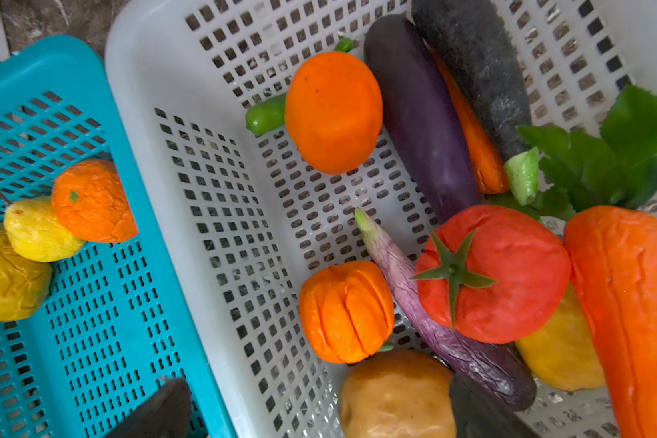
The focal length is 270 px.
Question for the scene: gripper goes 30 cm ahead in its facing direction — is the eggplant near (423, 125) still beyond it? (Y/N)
N

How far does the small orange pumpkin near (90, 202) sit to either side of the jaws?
Estimate: 17.7 cm to the left.

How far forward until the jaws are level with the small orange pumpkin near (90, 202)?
It's 13.8 cm.

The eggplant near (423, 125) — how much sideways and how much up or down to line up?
The offset is 7.5 cm to the right and 6.9 cm up.

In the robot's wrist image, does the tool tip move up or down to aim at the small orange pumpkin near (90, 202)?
It has to go up to point at the small orange pumpkin near (90, 202).

